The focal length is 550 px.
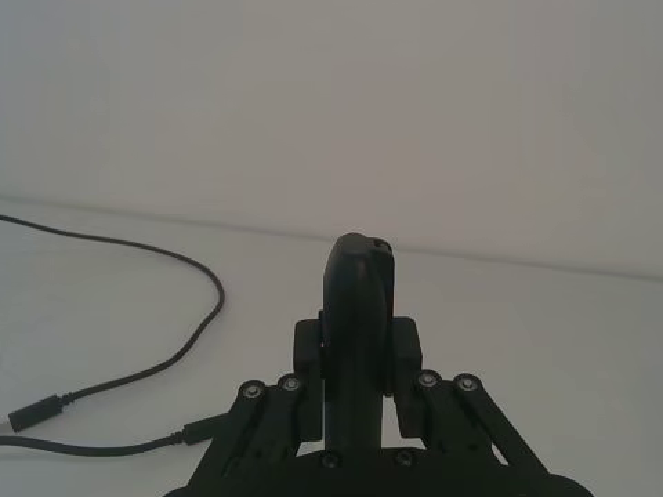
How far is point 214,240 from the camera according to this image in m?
0.532

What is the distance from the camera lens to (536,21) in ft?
1.404

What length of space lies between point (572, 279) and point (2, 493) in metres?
0.424

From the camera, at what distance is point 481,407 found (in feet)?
0.462

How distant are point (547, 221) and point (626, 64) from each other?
0.497ft

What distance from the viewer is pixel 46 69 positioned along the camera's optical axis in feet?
1.789

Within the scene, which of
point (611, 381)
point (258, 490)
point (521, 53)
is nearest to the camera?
point (258, 490)

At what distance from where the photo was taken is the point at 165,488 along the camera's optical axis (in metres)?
0.280

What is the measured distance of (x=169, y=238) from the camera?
0.535m

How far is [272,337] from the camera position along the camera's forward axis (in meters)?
0.396

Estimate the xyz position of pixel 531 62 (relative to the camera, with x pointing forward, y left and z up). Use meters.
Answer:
(0.445, -0.166, 0.155)

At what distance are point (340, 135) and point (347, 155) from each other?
0.020 m

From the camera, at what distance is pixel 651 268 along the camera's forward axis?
1.647 feet

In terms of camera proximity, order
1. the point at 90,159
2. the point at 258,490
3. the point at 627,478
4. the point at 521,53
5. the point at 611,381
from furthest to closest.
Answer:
the point at 90,159
the point at 521,53
the point at 611,381
the point at 627,478
the point at 258,490

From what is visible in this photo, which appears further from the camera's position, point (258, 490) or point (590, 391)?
point (590, 391)

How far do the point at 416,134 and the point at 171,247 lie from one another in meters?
0.253

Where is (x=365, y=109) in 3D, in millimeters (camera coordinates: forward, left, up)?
(497, -31, 128)

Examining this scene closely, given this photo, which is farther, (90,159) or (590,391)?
(90,159)

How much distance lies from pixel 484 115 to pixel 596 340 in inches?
8.34

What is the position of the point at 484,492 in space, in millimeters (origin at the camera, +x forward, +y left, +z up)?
(106, -30, -48)

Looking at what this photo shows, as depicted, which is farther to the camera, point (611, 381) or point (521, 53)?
point (521, 53)

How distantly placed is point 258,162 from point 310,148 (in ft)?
0.187

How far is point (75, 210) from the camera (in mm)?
593
